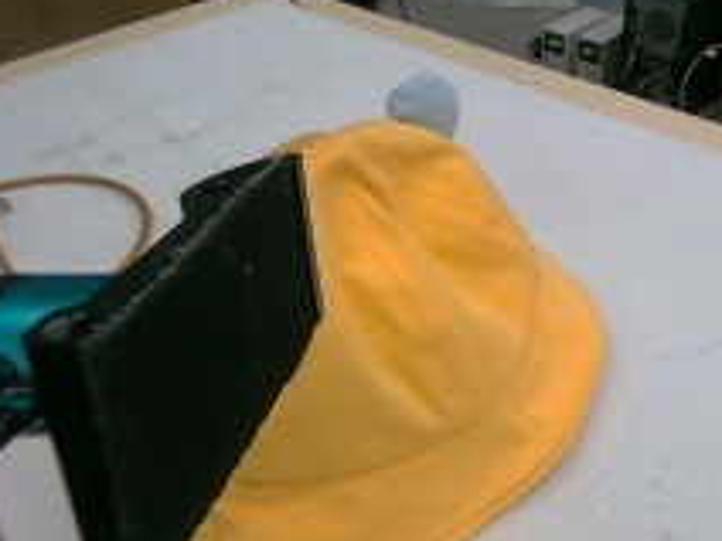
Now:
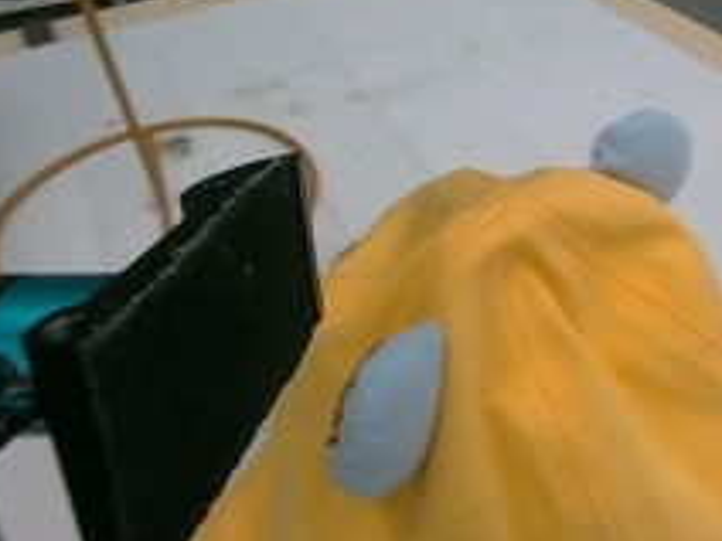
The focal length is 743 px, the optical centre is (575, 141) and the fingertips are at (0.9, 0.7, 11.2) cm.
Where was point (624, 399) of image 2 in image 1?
[437, 263]
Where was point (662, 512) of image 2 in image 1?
[476, 326]
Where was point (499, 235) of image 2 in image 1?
[329, 158]
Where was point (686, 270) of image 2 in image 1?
[465, 174]
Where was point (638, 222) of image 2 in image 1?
[427, 146]
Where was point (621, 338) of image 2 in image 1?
[428, 226]
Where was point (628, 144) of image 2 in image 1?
[411, 97]
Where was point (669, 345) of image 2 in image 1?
[462, 224]
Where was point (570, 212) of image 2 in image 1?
[376, 141]
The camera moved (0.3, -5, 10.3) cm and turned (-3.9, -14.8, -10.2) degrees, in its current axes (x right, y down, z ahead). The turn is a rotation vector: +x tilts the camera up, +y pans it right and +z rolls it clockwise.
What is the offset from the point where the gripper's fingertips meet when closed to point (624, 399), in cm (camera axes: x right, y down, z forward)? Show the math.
In image 1: (437, 263)
Lens distortion: small
Without the rotation = (437, 263) rotated by (3.9, 14.8, 10.2) degrees = (616, 201)
Shift in y = 201 − 399 = -198 px
Pixels from centre = 201 − 141 = 60 px
Depth = (focal length × move down − pixels from centre × move ahead) ÷ shift = (743 × (-5) − 60 × 10.3) ÷ (-198) = (-3715 − 618) ÷ (-198) = -4333 ÷ (-198) = 21.9 cm
Right of the camera = (x − centre x) × depth ÷ focal length = (624 − 575) × 21.9 ÷ 743 = 1.4 cm
Down from the camera = (y − centre y) × depth ÷ focal length = (399 − 141) × 21.9 ÷ 743 = 7.6 cm
From the fingertips = (right, down, depth) − fingertips = (1.4, 7.6, 21.9) − (0.9, 0.7, 11.2) = (0.5, 6.9, 10.7) cm
Is that point where the fingertips would close? no
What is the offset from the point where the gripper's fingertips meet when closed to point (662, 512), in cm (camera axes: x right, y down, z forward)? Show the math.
In image 1: (476, 326)
Lens distortion: small
Without the rotation = (476, 326) rotated by (3.9, 14.8, 10.2) degrees = (642, 269)
Shift in y = 269 − 512 = -243 px
Pixels from centre = 269 − 141 = 128 px
Depth = (focal length × move down − pixels from centre × move ahead) ÷ shift = (743 × (-5) − 128 × 10.3) ÷ (-243) = (-3715 − 1318.4) ÷ (-243) = -5033.4 ÷ (-243) = 20.7 cm
Right of the camera = (x − centre x) × depth ÷ focal length = (662 − 575) × 20.7 ÷ 743 = 2.4 cm
Down from the camera = (y − centre y) × depth ÷ focal length = (512 − 141) × 20.7 ÷ 743 = 10.3 cm
From the fingertips = (right, down, depth) − fingertips = (2.4, 10.3, 20.7) − (0.9, 0.7, 11.2) = (1.5, 9.6, 9.5) cm
Is that point where the fingertips would close? no
